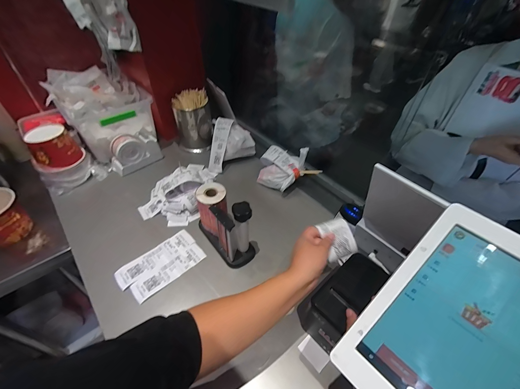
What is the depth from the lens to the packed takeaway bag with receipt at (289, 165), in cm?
77.0
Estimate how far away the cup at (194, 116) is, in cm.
91.5
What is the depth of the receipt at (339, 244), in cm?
46.0
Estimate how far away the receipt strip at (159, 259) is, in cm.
62.0
